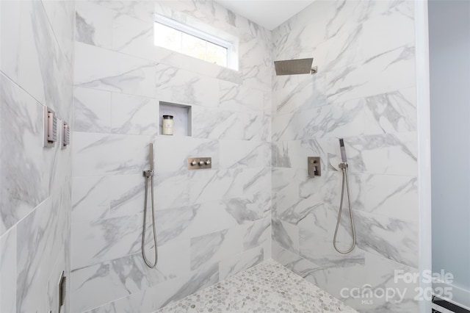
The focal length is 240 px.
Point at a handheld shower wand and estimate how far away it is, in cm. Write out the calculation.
Location: (150, 178)
Endpoints: (149, 267), (150, 143)
Apparent size = sqrt((150 - 149)^2 + (267 - 143)^2) = 124 px
True size ≈ 82.6 cm
Depth = focal length * true size / apparent size = 240 * 82.6 / 124 = 159.9 cm
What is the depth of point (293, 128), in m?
2.129
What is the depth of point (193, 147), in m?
1.855
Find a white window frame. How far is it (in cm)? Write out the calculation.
Location: (198, 35)
Endpoints: (155, 15), (233, 56)
Apparent size = sqrt((233 - 155)^2 + (56 - 15)^2) = 88 px
True size ≈ 71.7 cm
Depth = focal length * true size / apparent size = 240 * 71.7 / 88 = 195.5 cm
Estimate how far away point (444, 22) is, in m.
1.894
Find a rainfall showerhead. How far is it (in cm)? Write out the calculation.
Location: (295, 67)
Endpoints: (275, 67), (316, 66)
Apparent size = sqrt((316 - 275)^2 + (67 - 66)^2) = 41 px
True size ≈ 30.0 cm
Depth = focal length * true size / apparent size = 240 * 30.0 / 41 = 175.6 cm
